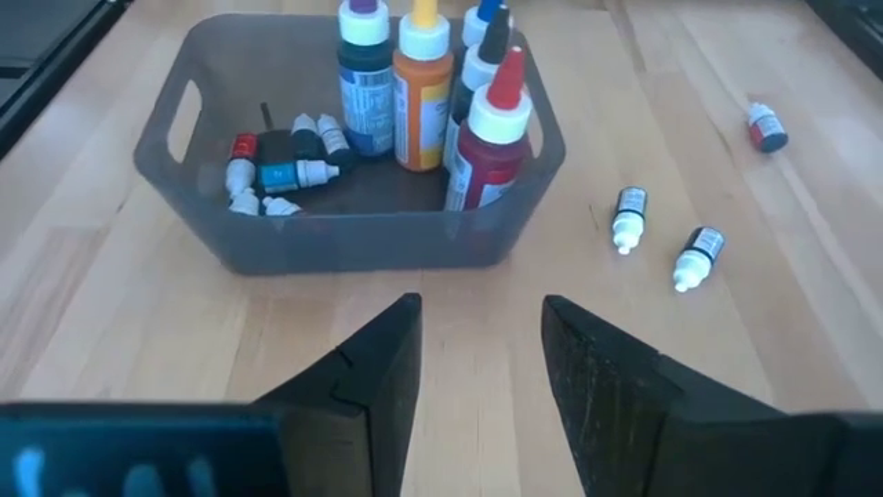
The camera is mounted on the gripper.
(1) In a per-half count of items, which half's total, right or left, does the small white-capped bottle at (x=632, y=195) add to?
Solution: right
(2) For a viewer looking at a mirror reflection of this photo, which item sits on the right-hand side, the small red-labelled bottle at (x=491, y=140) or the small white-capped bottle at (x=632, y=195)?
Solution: the small red-labelled bottle
